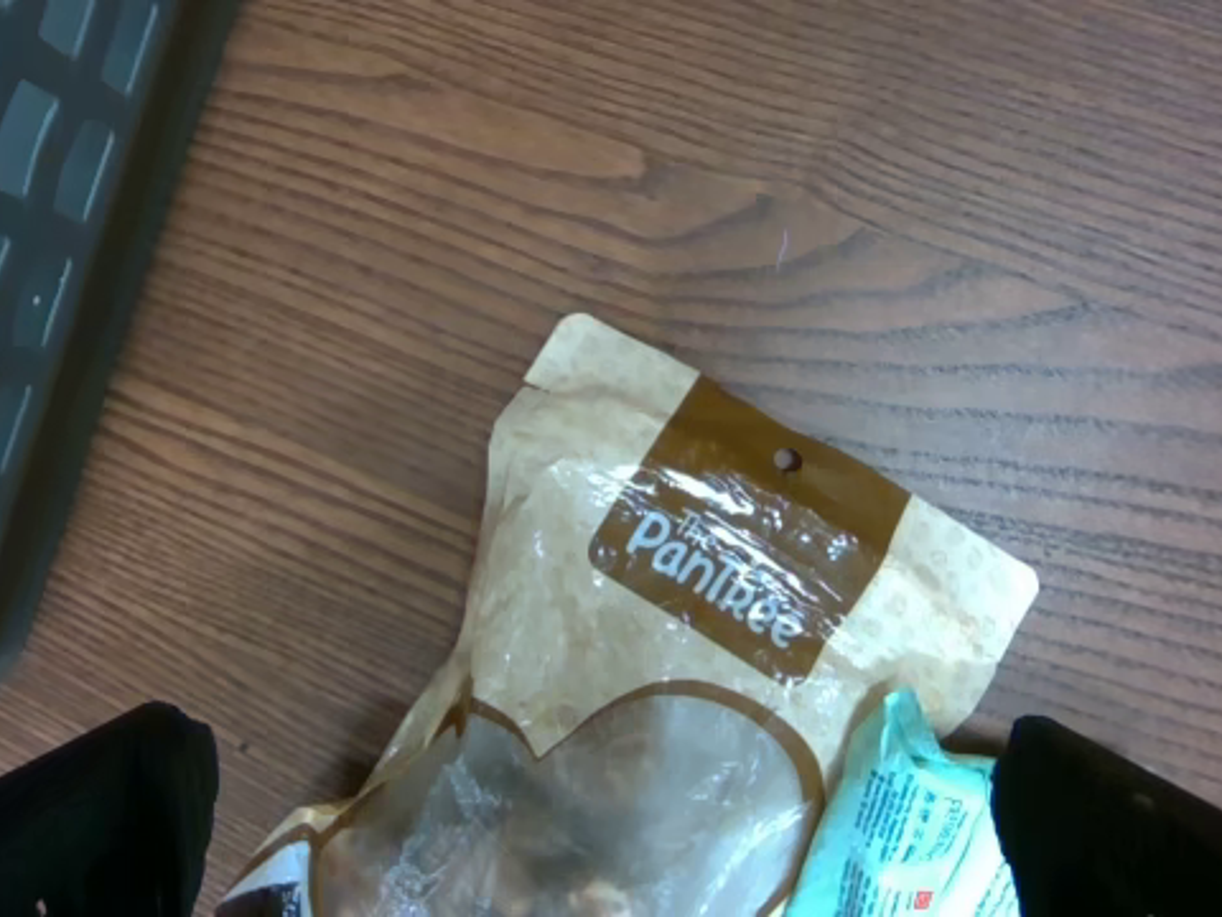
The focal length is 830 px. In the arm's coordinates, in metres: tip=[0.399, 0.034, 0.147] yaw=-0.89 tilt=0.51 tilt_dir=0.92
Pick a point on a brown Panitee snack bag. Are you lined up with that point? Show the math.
Brown Panitee snack bag: at (721, 587)
Spot straight below the gripper: (654, 606)
Error right in the picture ≈ 0.018 m
Error up in the picture ≈ 0.005 m
Picture right, in the arm's axes = (cos(yaw), sin(yaw)) = (cos(-0.89), sin(-0.89)) = (0.629, -0.777)
Picture up, in the arm's axes = (-sin(yaw), cos(yaw)) = (0.777, 0.629)
Move = error right × picture right + error up × picture up = 0.018 × (0.629, -0.777) + 0.005 × (0.777, 0.629) = (0.015, -0.011) m
New position = tip + move = (0.399, 0.034) + (0.015, -0.011) = (0.414, 0.023) m
Distance to move = √(0.015² + (-0.011)²) = 0.019 m
Lined up (within 0.02 m)? 0.019 < 0.02, so yes
